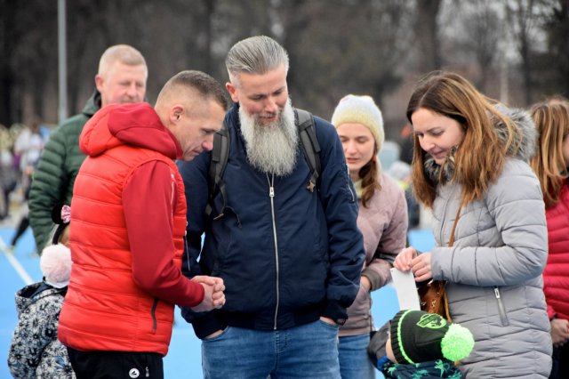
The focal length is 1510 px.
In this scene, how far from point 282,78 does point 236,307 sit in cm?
104

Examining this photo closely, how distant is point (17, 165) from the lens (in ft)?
150

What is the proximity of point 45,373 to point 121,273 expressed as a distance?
1.73 metres

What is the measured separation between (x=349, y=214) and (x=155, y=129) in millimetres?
1124

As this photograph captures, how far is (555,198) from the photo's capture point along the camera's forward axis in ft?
26.7

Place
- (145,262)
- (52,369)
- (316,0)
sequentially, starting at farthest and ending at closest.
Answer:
(316,0)
(52,369)
(145,262)

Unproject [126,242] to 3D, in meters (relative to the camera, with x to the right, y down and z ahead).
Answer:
(-0.63, 0.21, 6.07)

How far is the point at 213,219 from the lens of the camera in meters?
6.76

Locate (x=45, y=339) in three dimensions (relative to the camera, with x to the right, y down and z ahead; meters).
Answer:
(-1.19, 0.75, 7.54)

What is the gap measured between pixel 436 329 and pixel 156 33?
7459 cm

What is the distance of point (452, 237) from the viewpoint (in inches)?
266

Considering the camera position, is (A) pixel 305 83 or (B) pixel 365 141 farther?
(A) pixel 305 83

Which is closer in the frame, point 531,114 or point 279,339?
point 279,339

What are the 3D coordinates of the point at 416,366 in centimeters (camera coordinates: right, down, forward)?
(55, 73, 626)

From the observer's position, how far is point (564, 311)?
8108 mm

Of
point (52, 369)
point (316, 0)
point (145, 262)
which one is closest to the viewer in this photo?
point (145, 262)

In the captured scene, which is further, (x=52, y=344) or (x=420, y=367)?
(x=52, y=344)

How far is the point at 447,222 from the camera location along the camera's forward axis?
6.82 meters

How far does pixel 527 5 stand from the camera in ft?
132

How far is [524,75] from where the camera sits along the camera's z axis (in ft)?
148

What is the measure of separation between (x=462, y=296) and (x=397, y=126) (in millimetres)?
62872

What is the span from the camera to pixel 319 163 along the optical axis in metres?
6.93

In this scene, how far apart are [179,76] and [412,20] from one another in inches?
2506
